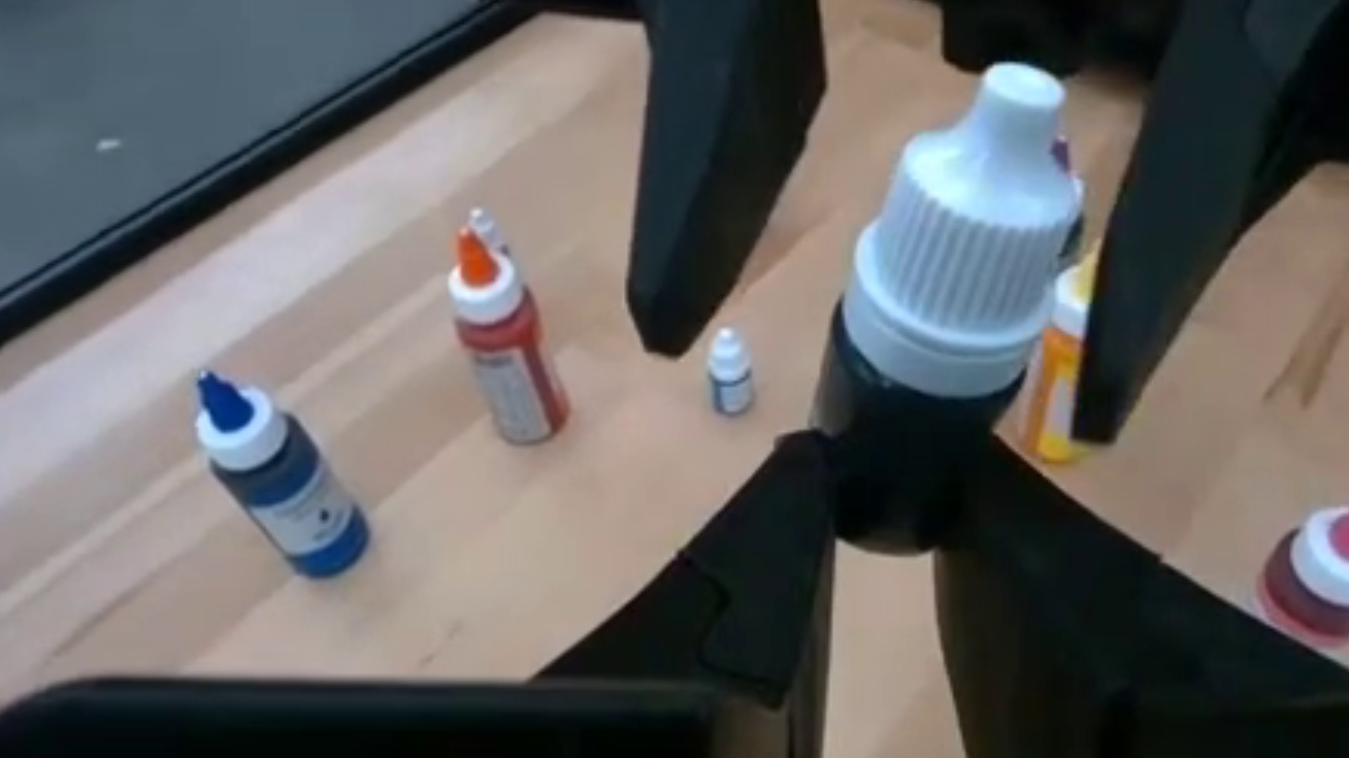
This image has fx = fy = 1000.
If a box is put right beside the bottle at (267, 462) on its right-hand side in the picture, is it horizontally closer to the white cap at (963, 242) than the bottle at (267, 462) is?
Yes.
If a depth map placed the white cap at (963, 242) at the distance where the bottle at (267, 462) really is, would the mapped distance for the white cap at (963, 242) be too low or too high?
Too high.
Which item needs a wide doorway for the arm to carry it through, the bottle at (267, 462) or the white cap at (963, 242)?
The bottle.
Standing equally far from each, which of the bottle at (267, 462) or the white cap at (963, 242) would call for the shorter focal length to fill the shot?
The bottle.
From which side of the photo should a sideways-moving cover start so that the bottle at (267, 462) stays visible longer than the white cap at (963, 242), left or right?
Right.
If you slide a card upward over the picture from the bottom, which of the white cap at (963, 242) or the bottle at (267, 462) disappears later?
The white cap.
